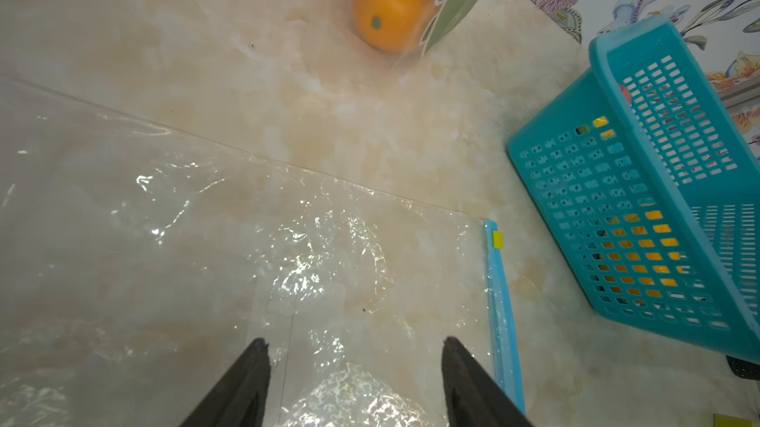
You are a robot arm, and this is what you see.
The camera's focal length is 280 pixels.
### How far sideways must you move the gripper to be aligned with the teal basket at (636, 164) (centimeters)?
My estimate is 19.5 centimeters to the right.

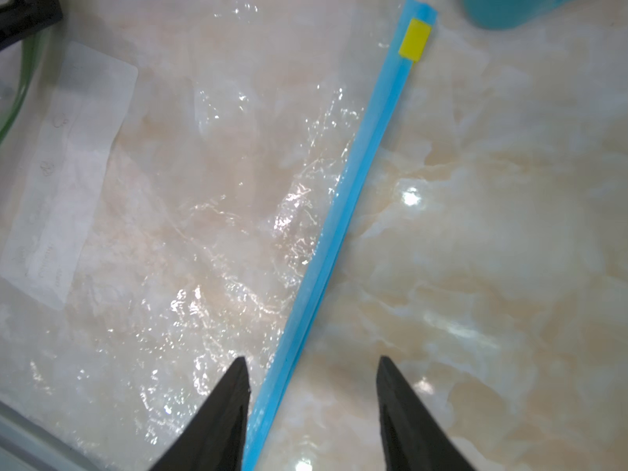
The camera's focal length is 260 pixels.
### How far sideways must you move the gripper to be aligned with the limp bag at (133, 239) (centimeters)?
My estimate is 10.4 centimeters to the left.

